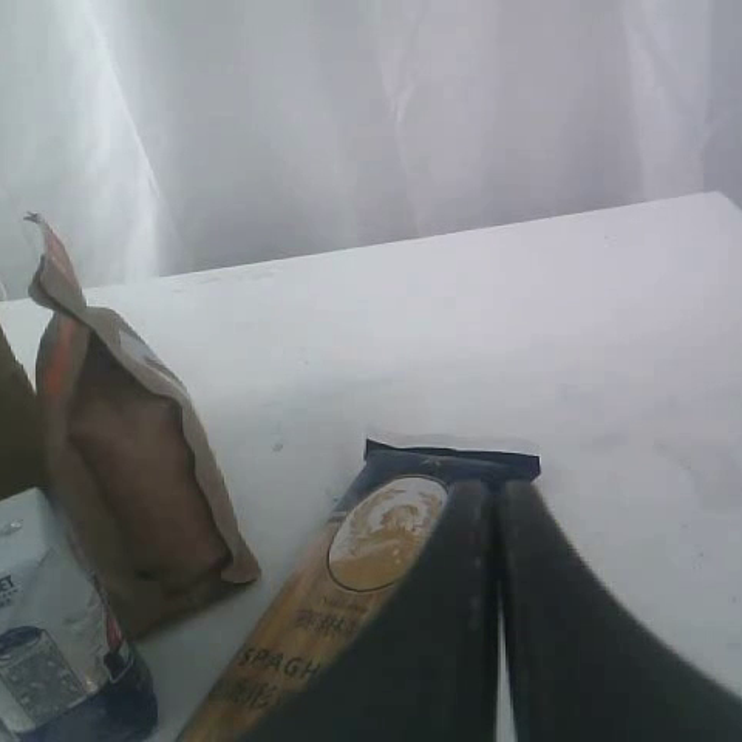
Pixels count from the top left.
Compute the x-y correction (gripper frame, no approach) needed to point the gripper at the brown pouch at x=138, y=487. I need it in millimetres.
It's 143 millimetres to the left and 98 millimetres down in the gripper's frame.
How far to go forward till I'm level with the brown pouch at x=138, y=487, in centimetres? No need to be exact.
Roughly 18 centimetres.
